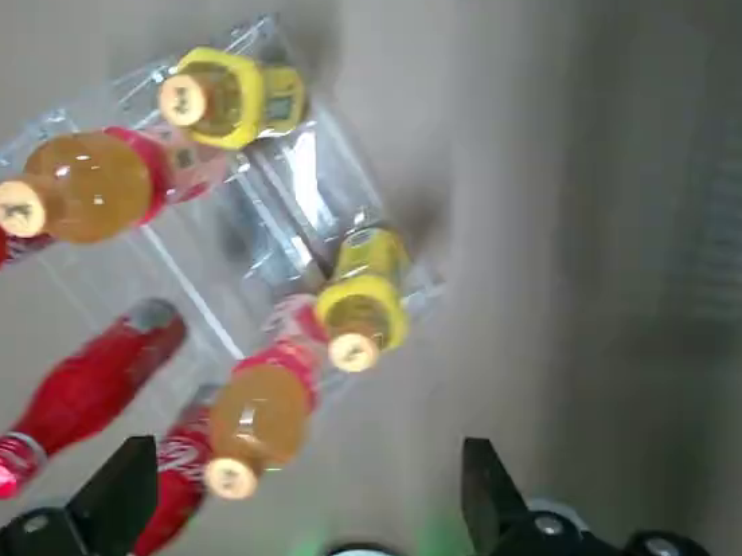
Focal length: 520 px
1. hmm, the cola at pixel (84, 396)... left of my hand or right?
left
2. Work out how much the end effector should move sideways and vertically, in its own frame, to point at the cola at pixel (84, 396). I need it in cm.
left by 14.9 cm, down by 4.1 cm
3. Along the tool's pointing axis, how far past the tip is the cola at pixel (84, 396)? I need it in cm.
15.0 cm
